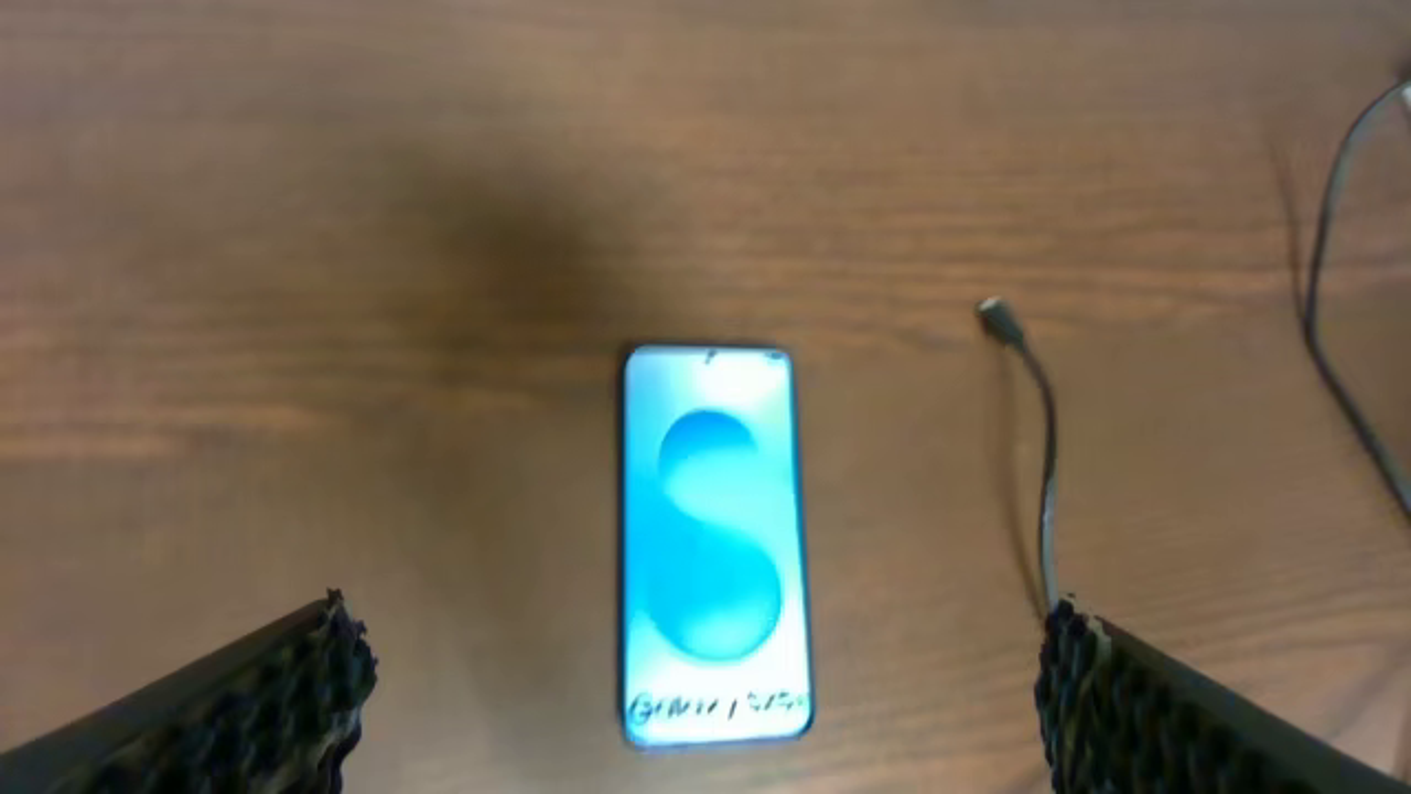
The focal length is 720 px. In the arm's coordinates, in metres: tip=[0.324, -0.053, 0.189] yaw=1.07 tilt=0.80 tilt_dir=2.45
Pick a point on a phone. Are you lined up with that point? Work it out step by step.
Phone: at (717, 660)
Where the gripper would land if lowered straight down: (607, 641)
Gap right in the picture ≈ 0.042 m
Gap up in the picture ≈ -0.006 m
Picture right, in the arm's axes = (cos(yaw), sin(yaw)) = (cos(1.07), sin(1.07)) = (0.480, 0.877)
Picture up, in the arm's axes = (-sin(yaw), cos(yaw)) = (-0.877, 0.480)
Move = gap right * picture right + gap up * picture up = 0.042 * (0.480, 0.877) + (-0.006) * (-0.877, 0.480) = (0.025, 0.034) m
New position = tip + move = (0.324, -0.053) + (0.025, 0.034) = (0.349, -0.019) m
Distance to move = sqrt(0.025^2 + 0.034^2) = 0.042 m
Lined up (within 0.02 m)? 0.042 >= 0.02, so no
